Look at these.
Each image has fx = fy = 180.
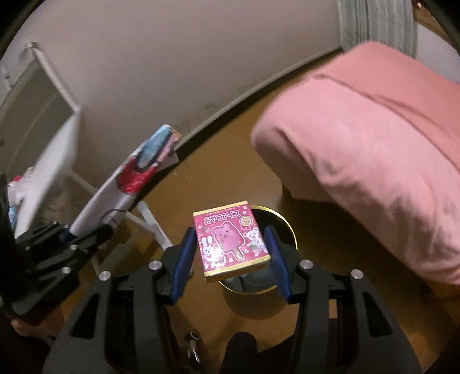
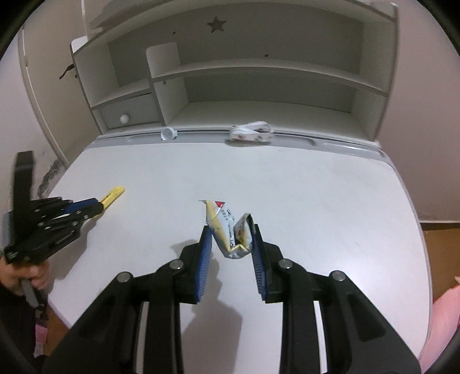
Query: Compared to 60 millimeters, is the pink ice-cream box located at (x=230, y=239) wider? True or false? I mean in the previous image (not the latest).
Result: False.
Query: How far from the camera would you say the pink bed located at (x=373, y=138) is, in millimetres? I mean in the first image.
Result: Seen from the camera, the pink bed located at (x=373, y=138) lies at a depth of 282 millimeters.
